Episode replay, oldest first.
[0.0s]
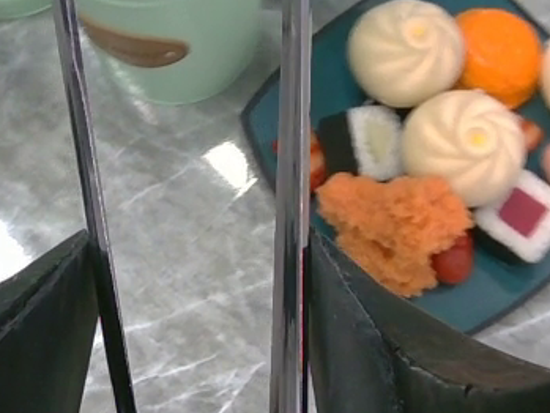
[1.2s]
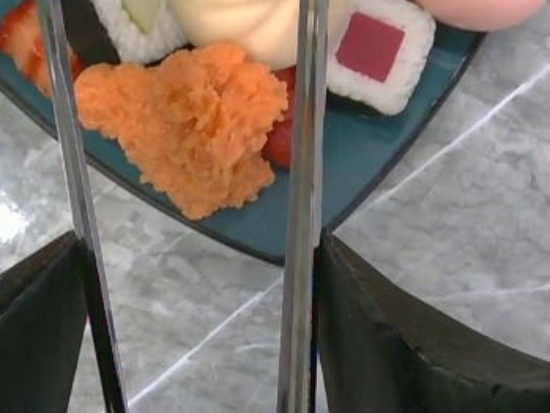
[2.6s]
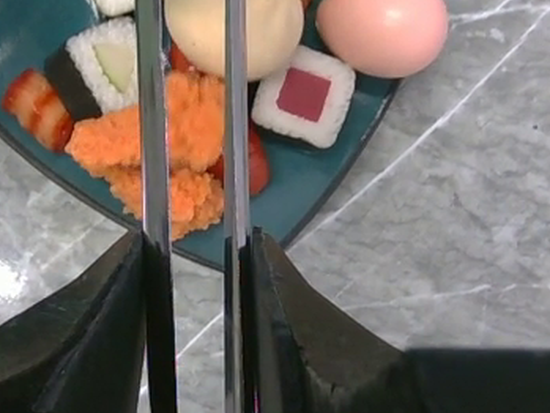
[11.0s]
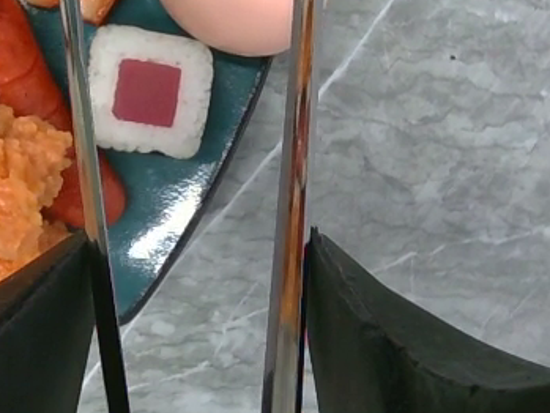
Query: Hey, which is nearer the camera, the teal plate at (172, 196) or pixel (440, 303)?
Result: teal plate at (172, 196)
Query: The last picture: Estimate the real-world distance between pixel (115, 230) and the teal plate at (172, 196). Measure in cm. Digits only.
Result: 2.5
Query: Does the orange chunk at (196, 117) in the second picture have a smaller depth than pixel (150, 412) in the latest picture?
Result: yep
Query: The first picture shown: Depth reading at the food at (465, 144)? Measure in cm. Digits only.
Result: 29.9
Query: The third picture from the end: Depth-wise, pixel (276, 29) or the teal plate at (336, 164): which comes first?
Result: pixel (276, 29)
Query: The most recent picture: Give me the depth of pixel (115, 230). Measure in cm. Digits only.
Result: 23.0
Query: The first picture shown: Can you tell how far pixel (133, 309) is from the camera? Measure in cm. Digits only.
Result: 35.1
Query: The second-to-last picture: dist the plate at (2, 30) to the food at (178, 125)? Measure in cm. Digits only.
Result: 10.5
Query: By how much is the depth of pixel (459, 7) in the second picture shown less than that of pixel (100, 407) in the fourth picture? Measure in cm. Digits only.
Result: 4.5
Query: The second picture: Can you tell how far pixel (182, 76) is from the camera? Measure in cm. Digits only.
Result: 18.4
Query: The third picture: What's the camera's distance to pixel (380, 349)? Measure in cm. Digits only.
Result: 8.4
